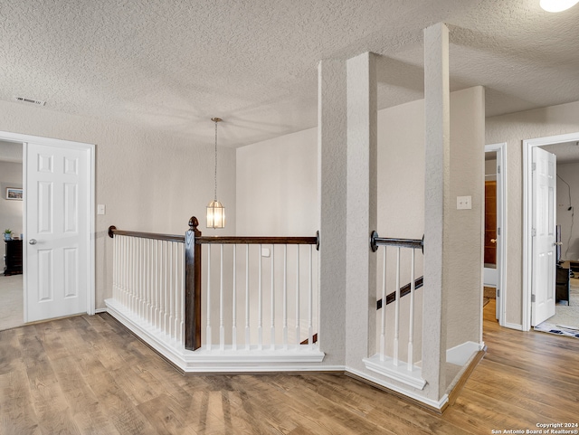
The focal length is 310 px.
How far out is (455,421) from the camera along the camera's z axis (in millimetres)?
1739

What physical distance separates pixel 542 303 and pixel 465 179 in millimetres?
1818

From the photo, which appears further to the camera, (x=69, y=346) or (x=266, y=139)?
(x=266, y=139)

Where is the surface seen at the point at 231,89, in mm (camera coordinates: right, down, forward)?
(-519, -1136, 2803)

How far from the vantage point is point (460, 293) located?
272 cm

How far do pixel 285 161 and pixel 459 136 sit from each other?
2242mm

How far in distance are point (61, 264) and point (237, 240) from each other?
2438 millimetres

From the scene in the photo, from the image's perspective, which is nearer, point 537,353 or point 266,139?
point 537,353

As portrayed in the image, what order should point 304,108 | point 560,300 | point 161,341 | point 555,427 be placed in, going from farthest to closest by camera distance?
point 560,300 → point 304,108 → point 161,341 → point 555,427

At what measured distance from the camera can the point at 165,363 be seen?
7.93ft

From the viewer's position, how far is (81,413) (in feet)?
5.92

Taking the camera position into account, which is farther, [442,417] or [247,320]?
[247,320]

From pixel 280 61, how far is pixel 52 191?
2857mm

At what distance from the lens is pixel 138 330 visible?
2.91 meters

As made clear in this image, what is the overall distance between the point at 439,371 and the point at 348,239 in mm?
960

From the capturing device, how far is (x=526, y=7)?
169 cm

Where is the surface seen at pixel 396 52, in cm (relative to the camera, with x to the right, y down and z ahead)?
(73, -113, 215)

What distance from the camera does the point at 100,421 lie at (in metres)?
1.74

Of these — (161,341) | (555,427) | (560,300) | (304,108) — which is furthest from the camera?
(560,300)

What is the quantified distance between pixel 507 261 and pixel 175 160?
4177 millimetres

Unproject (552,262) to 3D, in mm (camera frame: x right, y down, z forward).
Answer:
(3070, 528, 3678)

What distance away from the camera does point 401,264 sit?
313cm

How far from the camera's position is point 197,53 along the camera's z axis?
7.18 ft
